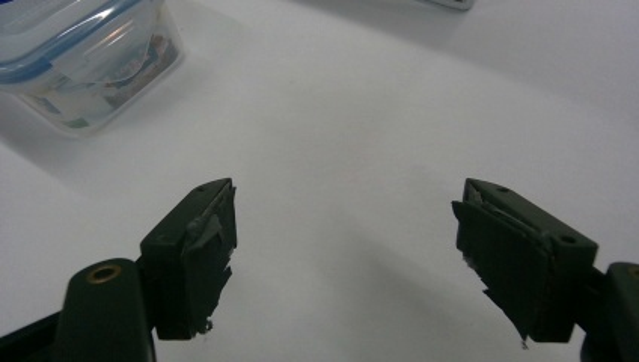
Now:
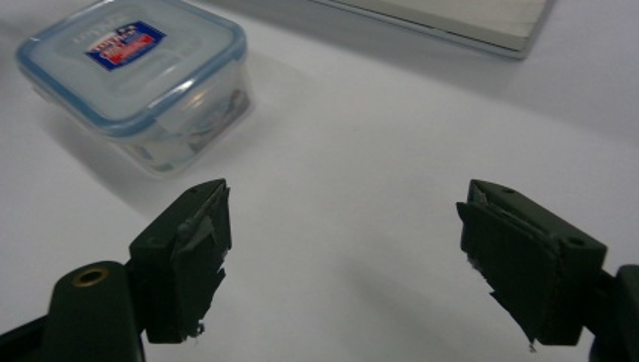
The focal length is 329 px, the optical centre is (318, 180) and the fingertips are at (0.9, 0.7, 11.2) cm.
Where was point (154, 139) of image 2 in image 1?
[56, 89]
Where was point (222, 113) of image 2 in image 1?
[142, 62]
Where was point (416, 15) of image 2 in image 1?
out of view
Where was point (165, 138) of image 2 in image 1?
[70, 87]
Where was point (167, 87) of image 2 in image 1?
[63, 26]
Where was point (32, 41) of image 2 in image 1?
out of view
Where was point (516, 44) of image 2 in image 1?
out of view
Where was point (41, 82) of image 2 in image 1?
out of view
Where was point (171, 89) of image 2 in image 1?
[68, 29]
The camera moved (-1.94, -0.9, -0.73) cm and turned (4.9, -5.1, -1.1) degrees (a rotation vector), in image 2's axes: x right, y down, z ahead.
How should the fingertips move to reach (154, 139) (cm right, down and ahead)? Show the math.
Match in image 1: (56, 89)
Lens distortion: small
Without the rotation = (56, 89) rotated by (-4.9, 5.1, 1.1) degrees = (107, 119)
Shift in x = 107 − 154 = -47 px
Pixels from centre = 107 − 318 = -211 px
Depth = (focal length × move right − pixels from centre × move ahead) / shift = (329 × (-1.94) − (-211) × (-0.73)) / (-47) = (-638.26 − 154.03) / (-47) = -792.29 / (-47) = 16.9 cm
Right of the camera = (x − centre x) × depth / focal length = (154 − 318) × 16.9 / 329 = -8.4 cm
Down from the camera = (y − centre y) × depth / focal length = (139 − 180) × 16.9 / 329 = -2.1 cm
From the fingertips = (right, down, depth) − fingertips = (-8.4, -2.1, 16.9) − (0.9, 0.7, 11.2) = (-9.3, -2.8, 5.7) cm
Would closing now pinch that exact spot? no
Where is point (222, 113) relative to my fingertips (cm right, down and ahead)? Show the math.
Match in image 1: (142, 62)
Lens distortion: small
Without the rotation = (142, 62) rotated by (-4.9, 5.1, 1.1) degrees = (184, 94)
Shift in x = 184 − 222 = -38 px
Pixels from centre = 184 − 318 = -134 px
Depth = (focal length × move right − pixels from centre × move ahead) / shift = (329 × (-1.94) − (-134) × (-0.73)) / (-38) = (-638.26 − 97.82) / (-38) = -736.08 / (-38) = 19.4 cm
Right of the camera = (x − centre x) × depth / focal length = (222 − 318) × 19.4 / 329 = -5.7 cm
Down from the camera = (y − centre y) × depth / focal length = (113 − 180) × 19.4 / 329 = -4.0 cm
From the fingertips = (right, down, depth) − fingertips = (-5.7, -4.0, 19.4) − (0.9, 0.7, 11.2) = (-6.6, -4.7, 8.2) cm
Would closing now pinch that exact spot? no
